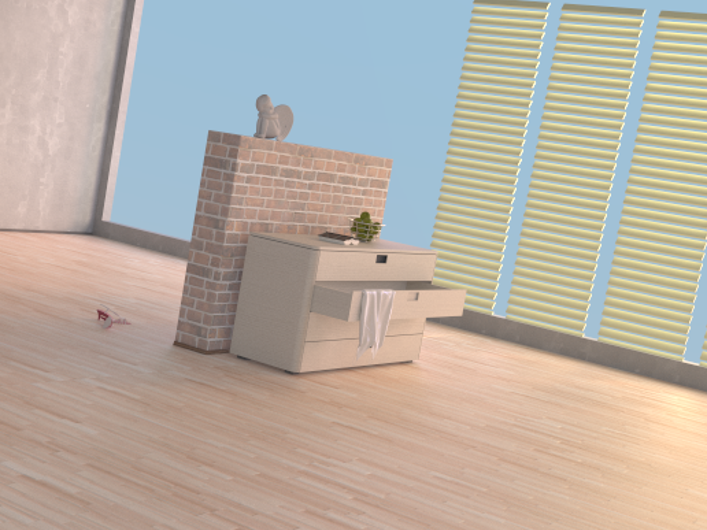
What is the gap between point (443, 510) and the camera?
3.92 metres

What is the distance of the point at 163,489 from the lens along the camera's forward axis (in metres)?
3.58

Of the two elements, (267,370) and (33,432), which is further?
(267,370)

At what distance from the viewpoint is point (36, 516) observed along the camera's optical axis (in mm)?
3144

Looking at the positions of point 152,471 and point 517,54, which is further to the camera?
point 517,54

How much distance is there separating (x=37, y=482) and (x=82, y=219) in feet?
22.3

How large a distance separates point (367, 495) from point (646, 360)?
4.08 metres

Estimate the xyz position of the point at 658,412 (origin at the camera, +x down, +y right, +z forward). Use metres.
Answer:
(0.76, 1.55, 6.40)

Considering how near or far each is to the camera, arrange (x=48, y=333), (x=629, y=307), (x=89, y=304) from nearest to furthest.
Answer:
(x=48, y=333), (x=89, y=304), (x=629, y=307)

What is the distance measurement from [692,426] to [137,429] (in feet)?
10.3

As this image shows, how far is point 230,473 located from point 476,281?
4.59 meters

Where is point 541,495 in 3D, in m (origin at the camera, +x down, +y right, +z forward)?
(0.80, 0.65, 4.33)

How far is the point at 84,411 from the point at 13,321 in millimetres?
1601

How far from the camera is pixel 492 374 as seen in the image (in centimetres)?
667

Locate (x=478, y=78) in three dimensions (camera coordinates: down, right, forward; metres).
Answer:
(-1.26, 0.84, 8.26)

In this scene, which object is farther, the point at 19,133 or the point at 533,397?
the point at 19,133

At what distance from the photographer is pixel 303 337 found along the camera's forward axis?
18.5 ft

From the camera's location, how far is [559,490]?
4.43m

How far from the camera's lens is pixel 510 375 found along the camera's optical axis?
673cm

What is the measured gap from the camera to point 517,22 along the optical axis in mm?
8125

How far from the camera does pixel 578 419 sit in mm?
5835

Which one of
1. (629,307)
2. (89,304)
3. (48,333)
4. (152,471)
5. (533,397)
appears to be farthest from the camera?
(629,307)

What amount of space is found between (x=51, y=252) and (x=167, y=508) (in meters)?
5.40
